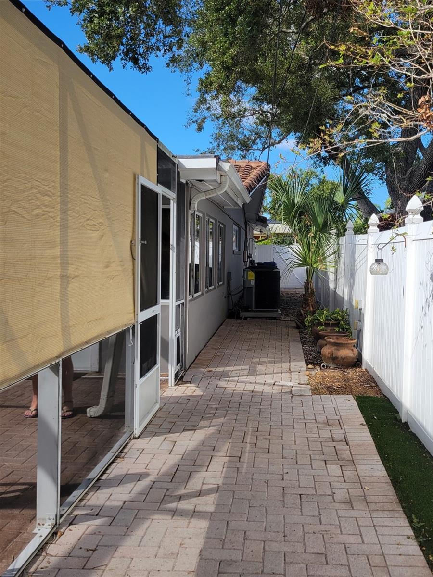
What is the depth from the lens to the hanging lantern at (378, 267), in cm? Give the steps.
Opposite edges: (369, 268), (388, 268)
Physical size parallel to the image plane ≈ 21.9 cm
Size in pixels = 388 − 369 = 19 px
Focal length ≈ 520 px
Distance = focal length × physical size ÷ size in pixels = 520 × 21.9 ÷ 19 = 599.4 cm
